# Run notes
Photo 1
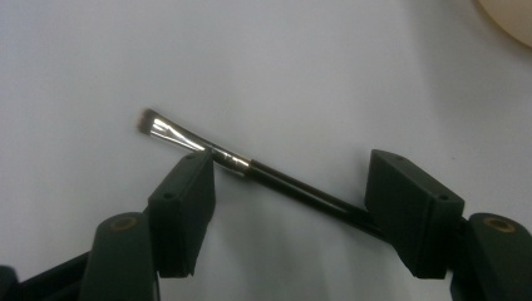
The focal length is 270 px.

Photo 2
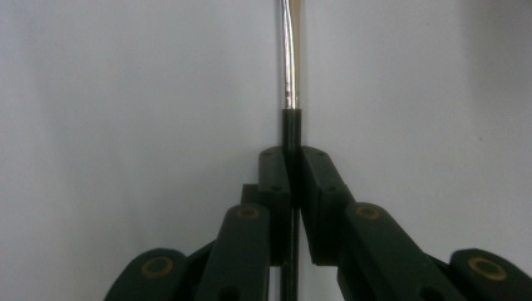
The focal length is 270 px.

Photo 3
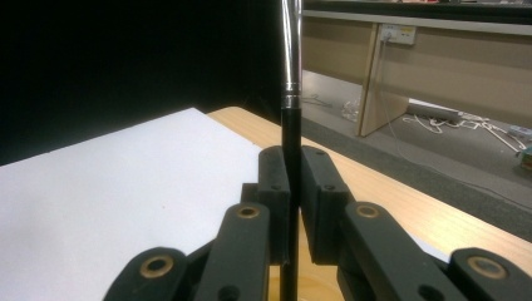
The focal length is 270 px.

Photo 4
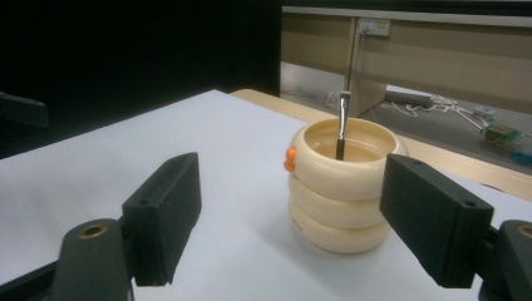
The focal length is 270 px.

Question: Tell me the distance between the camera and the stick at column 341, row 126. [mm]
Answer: Roughly 263 mm

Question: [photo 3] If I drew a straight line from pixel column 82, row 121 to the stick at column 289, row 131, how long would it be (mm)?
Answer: Roughly 783 mm

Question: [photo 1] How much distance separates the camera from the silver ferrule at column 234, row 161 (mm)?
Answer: Roughly 111 mm

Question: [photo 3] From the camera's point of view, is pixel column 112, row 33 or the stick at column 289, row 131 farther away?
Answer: Pixel column 112, row 33

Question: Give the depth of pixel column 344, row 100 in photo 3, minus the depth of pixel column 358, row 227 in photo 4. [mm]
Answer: 2088 mm

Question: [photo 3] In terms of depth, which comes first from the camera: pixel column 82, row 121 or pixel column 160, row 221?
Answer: Pixel column 160, row 221

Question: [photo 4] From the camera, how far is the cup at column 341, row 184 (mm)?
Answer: Roughly 207 mm

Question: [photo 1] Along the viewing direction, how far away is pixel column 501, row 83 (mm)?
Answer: Roughly 116 mm

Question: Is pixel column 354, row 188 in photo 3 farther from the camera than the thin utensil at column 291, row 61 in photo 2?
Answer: Yes

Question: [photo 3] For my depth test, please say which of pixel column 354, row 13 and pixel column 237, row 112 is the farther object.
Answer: Pixel column 354, row 13

